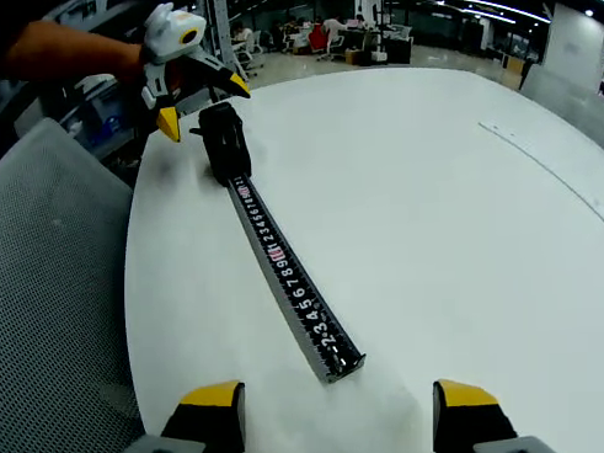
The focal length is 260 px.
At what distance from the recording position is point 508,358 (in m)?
0.118

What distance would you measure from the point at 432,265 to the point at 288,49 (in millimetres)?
6395

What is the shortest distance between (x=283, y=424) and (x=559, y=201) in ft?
1.325

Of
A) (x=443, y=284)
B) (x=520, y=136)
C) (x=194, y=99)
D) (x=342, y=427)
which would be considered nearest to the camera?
(x=342, y=427)

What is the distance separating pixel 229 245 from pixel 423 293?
16.8 cm

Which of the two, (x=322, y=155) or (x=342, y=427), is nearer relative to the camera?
(x=342, y=427)

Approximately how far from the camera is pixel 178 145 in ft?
1.411

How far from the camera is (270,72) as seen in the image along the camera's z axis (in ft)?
13.270

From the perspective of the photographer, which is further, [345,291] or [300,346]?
[345,291]

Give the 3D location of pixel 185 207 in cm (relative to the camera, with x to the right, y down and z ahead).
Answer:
(-13.7, -2.6, 28.4)

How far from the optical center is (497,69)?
3.743 metres

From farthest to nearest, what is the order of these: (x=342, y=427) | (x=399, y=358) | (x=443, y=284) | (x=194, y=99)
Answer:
(x=194, y=99) → (x=443, y=284) → (x=399, y=358) → (x=342, y=427)

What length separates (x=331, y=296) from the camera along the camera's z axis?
17.9 cm

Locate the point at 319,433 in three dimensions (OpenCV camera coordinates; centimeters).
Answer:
(0.6, 11.7, 11.4)

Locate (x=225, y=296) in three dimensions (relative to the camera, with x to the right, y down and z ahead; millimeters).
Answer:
(-61, 52, 192)

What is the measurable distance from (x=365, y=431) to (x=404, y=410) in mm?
26

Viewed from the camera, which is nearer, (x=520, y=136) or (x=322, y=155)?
(x=322, y=155)

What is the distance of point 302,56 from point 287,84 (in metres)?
5.427

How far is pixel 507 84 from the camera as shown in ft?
10.659

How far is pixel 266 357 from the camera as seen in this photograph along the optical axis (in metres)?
0.153

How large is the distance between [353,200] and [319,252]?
2.83 inches

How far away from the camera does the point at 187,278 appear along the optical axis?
0.209m

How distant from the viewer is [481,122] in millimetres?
384
